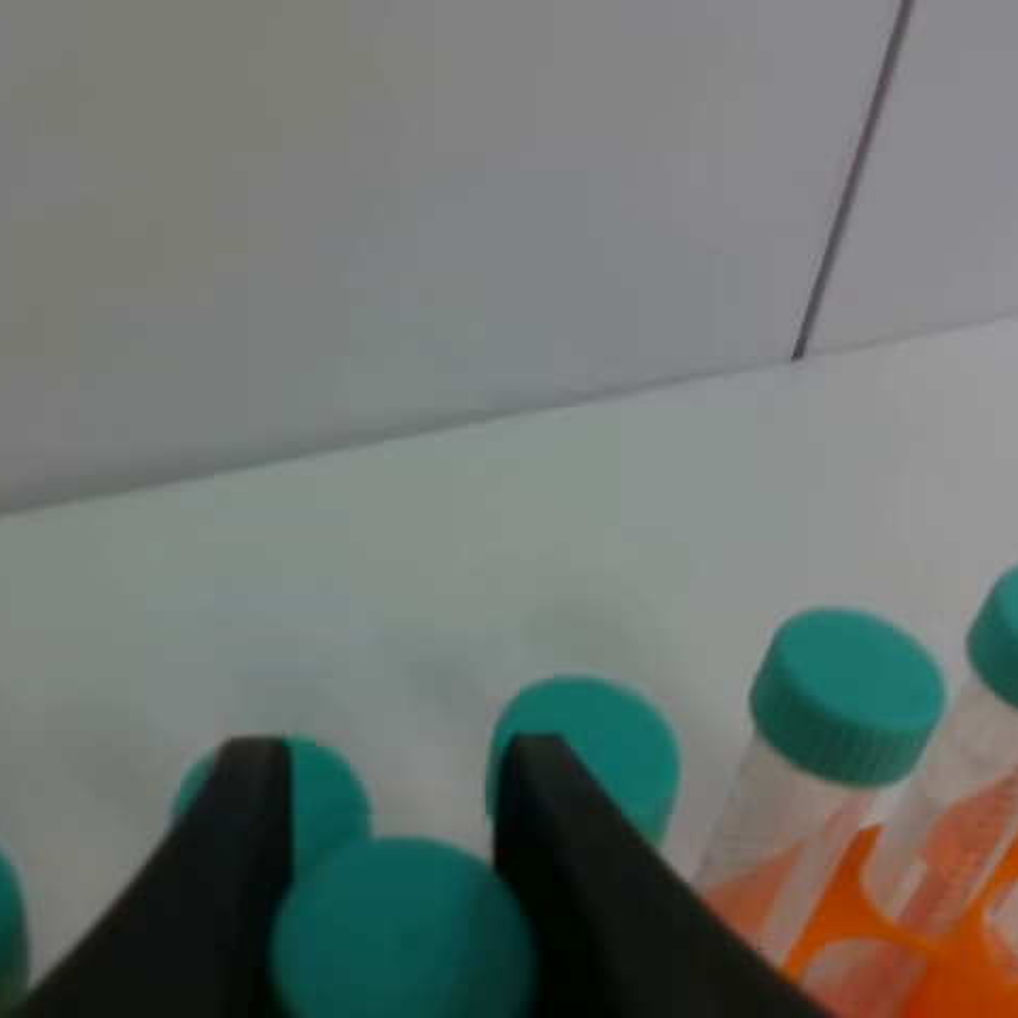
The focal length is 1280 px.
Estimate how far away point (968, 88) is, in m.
0.449
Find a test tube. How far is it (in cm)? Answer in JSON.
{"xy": [847, 694], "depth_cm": 15.6}
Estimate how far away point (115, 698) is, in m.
0.310
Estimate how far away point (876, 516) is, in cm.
39.9
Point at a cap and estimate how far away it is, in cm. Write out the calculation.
Location: (404, 927)
Endpoints: (276, 927), (527, 927)
Size in the image = 527 − 276 = 251 px
Real size ≈ 2.0 cm
Depth = focal length × real size ÷ size in the image = 1280 × 2.0 ÷ 251 = 10.2 cm
